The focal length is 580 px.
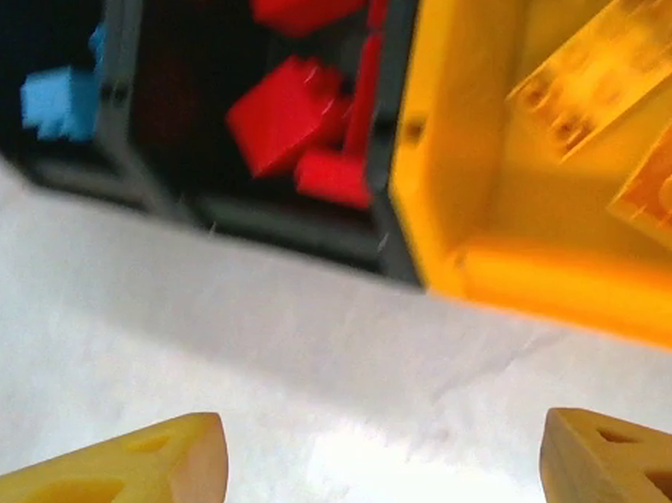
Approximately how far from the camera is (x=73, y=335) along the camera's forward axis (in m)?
0.370

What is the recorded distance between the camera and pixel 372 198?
0.176m

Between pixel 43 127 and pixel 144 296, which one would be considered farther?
pixel 144 296

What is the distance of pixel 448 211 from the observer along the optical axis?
7.16 inches

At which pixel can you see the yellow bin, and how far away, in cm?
(599, 291), 17.1 cm

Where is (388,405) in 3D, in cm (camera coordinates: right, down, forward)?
(2.4, 7.0, 26.2)

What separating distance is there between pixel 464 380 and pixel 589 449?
0.565ft

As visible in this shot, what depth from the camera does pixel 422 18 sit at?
0.156 m

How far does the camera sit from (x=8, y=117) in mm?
301

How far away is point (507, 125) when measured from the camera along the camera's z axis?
0.712 feet

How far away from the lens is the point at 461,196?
19.0 centimetres

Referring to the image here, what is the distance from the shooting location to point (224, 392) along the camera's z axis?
311 millimetres

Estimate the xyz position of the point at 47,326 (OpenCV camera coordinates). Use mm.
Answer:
(-185, 48, 384)

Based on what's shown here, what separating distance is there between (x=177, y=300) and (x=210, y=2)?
16.0 cm

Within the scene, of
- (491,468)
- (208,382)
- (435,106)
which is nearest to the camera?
(435,106)

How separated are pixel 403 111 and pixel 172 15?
0.381 ft

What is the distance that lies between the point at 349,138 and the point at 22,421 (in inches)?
12.63

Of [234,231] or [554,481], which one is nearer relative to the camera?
[554,481]
